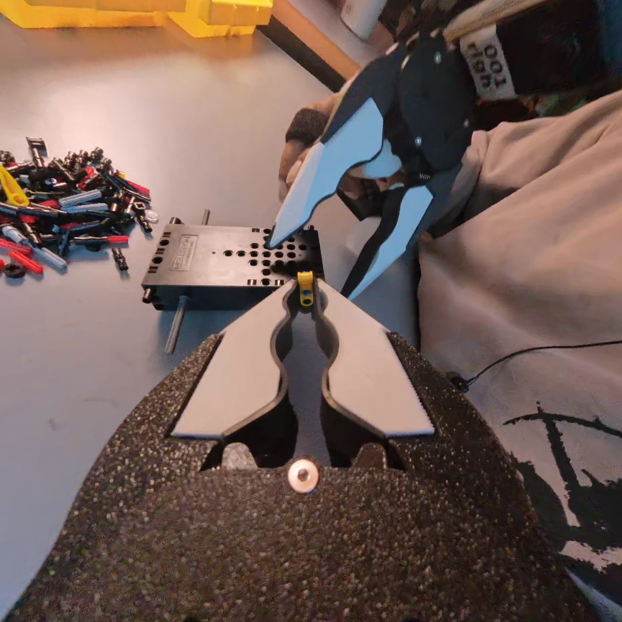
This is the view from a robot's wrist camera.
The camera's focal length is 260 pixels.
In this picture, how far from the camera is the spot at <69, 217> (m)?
The depth is 0.160 m.
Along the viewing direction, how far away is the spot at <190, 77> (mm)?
Close to 313 mm.
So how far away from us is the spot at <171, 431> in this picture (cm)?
Depth: 6.4 cm.
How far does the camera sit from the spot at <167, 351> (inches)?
About 6.0 in.
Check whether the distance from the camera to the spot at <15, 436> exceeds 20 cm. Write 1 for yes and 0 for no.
0
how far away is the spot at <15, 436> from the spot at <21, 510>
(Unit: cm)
approx 2.9 cm
